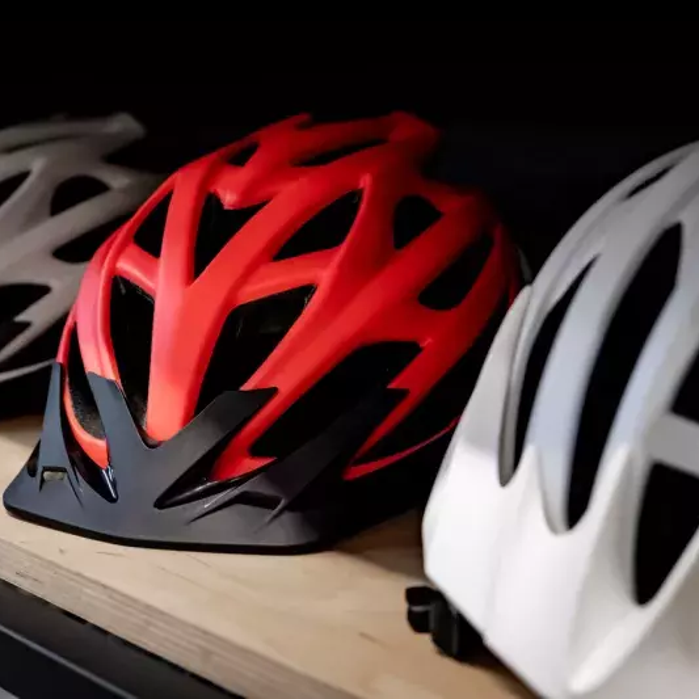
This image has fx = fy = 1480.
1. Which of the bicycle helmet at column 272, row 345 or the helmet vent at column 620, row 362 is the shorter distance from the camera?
the helmet vent
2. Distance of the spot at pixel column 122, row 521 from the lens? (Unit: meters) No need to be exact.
approximately 0.62 meters
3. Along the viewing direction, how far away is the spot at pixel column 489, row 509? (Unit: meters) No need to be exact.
approximately 0.55 meters
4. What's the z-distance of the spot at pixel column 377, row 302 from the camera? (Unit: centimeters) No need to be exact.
approximately 65 centimeters
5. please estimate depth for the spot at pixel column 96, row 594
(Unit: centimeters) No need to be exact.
approximately 58 centimeters
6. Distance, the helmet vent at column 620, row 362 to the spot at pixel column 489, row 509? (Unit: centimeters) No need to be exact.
approximately 8 centimeters
